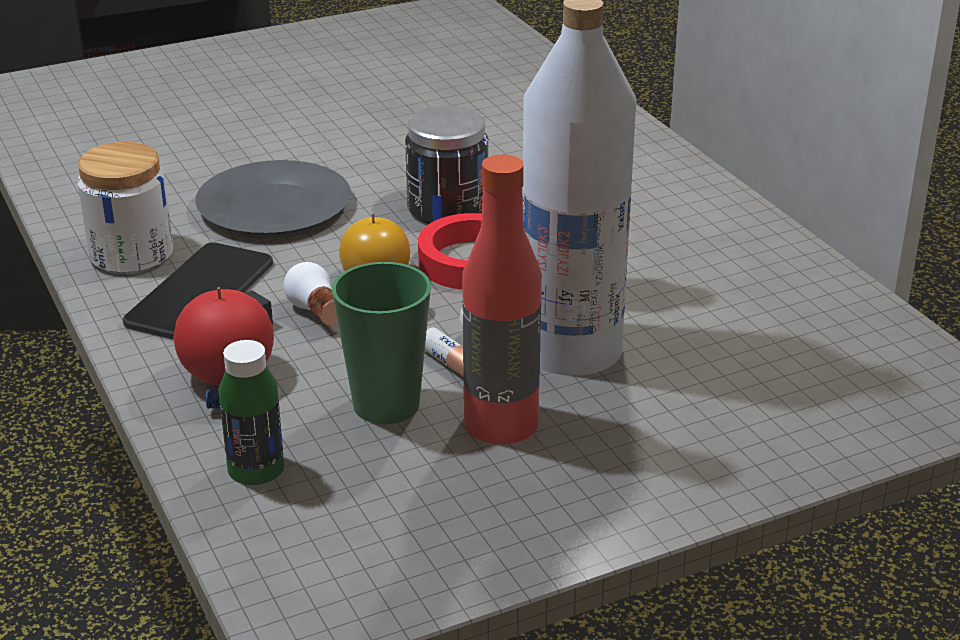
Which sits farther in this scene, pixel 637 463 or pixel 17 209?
pixel 17 209

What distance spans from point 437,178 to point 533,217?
0.263 meters

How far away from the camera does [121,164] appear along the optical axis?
1402mm

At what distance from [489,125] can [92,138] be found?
17.03 inches

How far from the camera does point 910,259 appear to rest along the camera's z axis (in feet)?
7.689

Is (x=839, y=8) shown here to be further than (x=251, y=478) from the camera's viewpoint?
Yes

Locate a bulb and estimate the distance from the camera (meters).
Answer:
(311,291), 1.355 meters

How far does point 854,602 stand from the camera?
2092 millimetres

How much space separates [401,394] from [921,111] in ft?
4.109

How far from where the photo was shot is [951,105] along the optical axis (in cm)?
343.3

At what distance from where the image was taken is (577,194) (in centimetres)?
120.7

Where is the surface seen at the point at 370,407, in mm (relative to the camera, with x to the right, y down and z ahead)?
(-87, 70, 1234)

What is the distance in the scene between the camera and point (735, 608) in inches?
82.01

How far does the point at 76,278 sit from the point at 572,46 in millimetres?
543

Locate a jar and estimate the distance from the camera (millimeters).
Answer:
(445, 162), 1473 millimeters

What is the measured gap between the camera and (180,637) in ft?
6.690

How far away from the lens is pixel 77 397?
8.200ft

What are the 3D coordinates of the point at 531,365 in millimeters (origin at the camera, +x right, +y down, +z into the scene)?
(40, 35, 1192)

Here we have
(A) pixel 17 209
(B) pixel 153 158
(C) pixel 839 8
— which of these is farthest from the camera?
(C) pixel 839 8
